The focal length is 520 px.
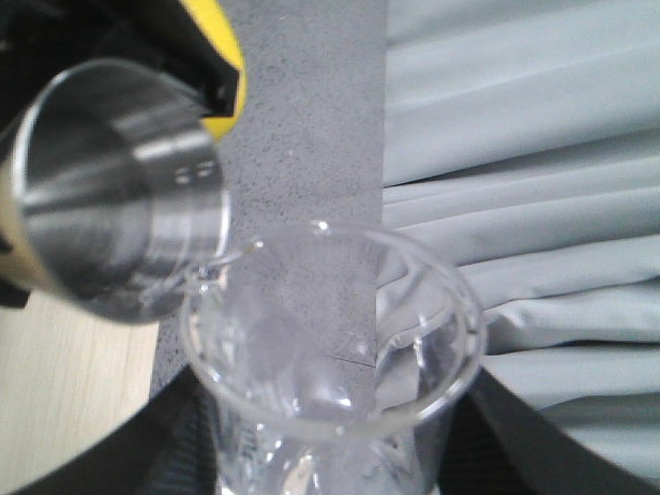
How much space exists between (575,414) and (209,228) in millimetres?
442

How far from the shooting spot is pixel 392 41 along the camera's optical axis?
669 mm

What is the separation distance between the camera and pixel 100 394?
230 millimetres

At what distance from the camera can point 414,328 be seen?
10.8 centimetres

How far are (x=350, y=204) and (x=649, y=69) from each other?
0.312 meters

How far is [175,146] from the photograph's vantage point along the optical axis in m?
0.112

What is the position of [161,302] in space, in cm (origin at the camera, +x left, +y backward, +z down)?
(3.5, -11.1, 1.2)

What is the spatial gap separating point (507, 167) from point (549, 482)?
0.544 meters

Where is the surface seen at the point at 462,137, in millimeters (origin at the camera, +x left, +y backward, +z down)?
(-146, -576, -121)

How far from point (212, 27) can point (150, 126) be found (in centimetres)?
13.0

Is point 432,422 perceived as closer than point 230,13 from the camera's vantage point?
Yes

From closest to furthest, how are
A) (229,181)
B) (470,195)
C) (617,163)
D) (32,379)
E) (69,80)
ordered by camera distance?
(69,80) < (32,379) < (229,181) < (617,163) < (470,195)

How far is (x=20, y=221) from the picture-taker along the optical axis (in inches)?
3.49

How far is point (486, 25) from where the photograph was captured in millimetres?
630

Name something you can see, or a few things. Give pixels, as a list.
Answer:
- beaker [335, 336]

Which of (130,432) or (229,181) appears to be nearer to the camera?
(130,432)

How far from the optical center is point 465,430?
0.091 m

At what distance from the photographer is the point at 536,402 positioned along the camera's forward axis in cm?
45.7
